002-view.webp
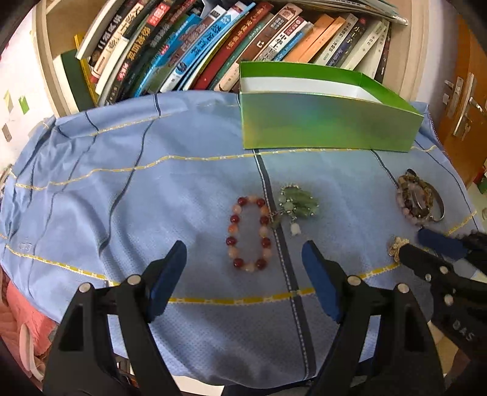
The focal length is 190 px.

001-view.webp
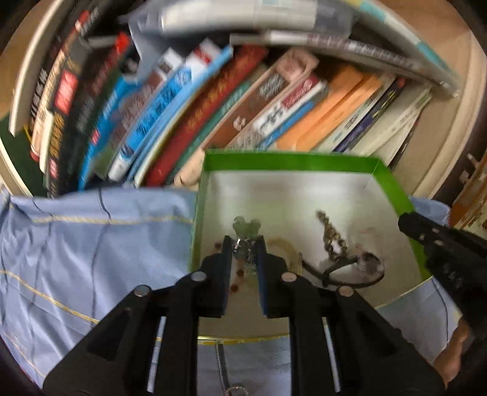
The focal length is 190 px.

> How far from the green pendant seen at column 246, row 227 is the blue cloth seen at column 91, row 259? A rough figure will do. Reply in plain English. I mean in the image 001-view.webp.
~23 centimetres
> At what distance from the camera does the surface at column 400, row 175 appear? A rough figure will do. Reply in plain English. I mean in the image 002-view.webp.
18 centimetres.
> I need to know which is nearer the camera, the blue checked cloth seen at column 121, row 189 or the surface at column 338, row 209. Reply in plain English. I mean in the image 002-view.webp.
That would be the surface at column 338, row 209.
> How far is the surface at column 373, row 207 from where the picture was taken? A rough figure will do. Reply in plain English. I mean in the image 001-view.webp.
Its depth is about 26 centimetres.
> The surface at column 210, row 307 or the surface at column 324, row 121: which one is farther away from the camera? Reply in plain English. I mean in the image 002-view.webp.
That's the surface at column 324, row 121.
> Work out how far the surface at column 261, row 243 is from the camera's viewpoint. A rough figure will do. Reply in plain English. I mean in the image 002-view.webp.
14 centimetres from the camera.
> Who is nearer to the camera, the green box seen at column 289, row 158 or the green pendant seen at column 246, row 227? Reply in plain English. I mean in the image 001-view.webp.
The green pendant is nearer the lens.
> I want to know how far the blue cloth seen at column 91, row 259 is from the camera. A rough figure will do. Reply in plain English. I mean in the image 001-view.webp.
Estimated at 18 centimetres.
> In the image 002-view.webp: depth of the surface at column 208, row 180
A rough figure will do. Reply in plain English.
Around 19 centimetres.
